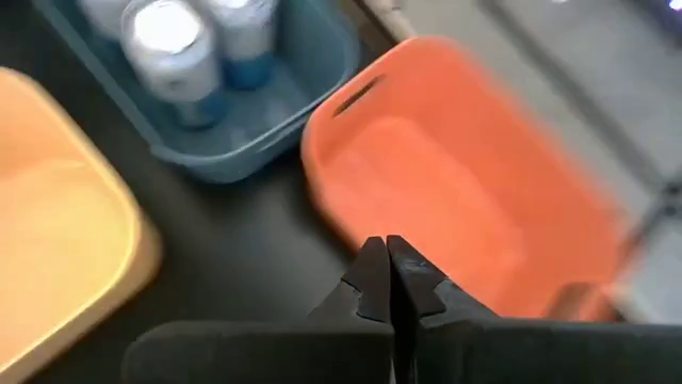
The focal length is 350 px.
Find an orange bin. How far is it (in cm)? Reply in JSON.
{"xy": [437, 169], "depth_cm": 41.6}
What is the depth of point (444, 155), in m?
0.409
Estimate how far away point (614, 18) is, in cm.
189.3
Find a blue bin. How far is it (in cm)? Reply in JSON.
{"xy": [327, 67], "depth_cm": 33.7}
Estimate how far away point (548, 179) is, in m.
0.334
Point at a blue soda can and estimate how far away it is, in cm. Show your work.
Pixel: (166, 35)
Edges: (134, 68), (218, 56)
Size in the image = √((218 − 134)² + (68 − 56)²) = 85 px
Actual size ≈ 6.5 cm
Depth = focal length × actual size ÷ size in the image = 350 × 6.5 ÷ 85 = 26.8 cm
